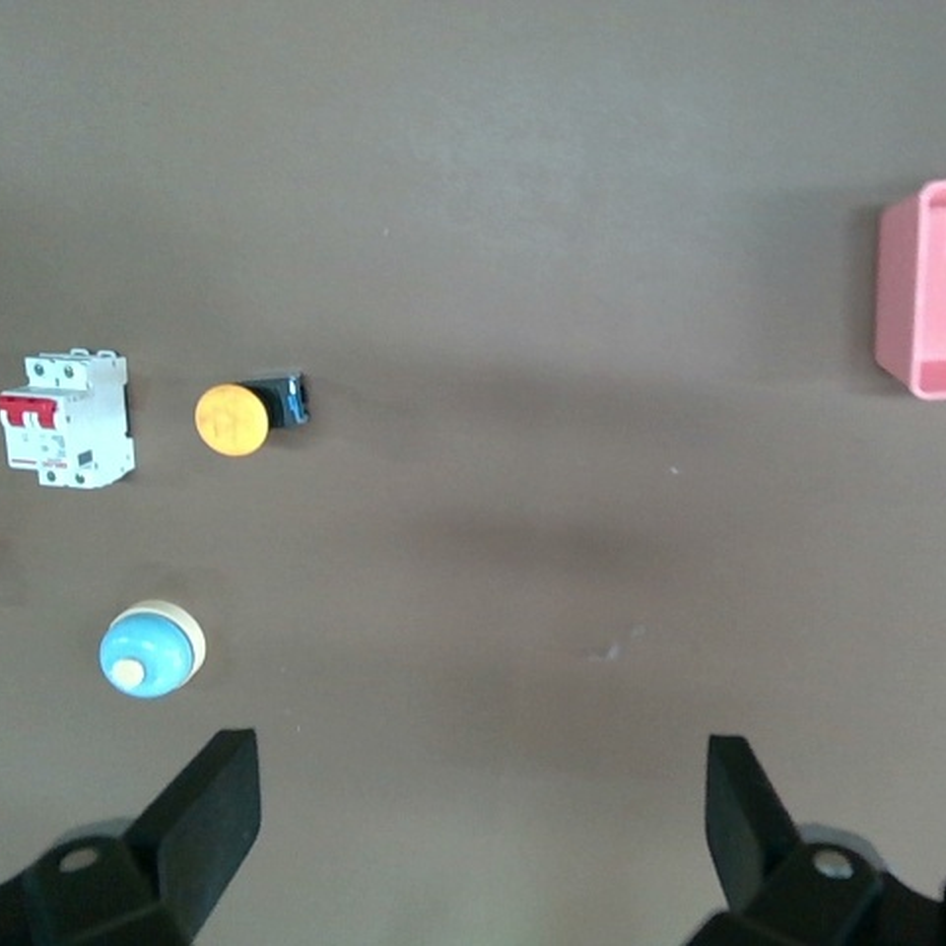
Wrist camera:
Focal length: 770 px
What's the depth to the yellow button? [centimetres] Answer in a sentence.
In camera coordinates, the yellow button has a depth of 40.8 centimeters.
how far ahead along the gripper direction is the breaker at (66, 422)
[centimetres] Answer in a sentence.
In the pointing direction, the distance still to close between the jaws and the breaker at (66, 422) is 27.1 centimeters.
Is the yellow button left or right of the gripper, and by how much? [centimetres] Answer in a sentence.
Measured sideways from the fingers, the position of the yellow button is 15.3 centimeters left.
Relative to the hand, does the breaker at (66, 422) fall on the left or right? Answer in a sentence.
Relative to the gripper, the breaker at (66, 422) is on the left.
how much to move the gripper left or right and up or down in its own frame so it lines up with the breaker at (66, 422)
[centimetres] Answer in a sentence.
Aligning the claw with the breaker at (66, 422) in the gripper frame takes 25.3 centimeters left and 5.9 centimeters up.
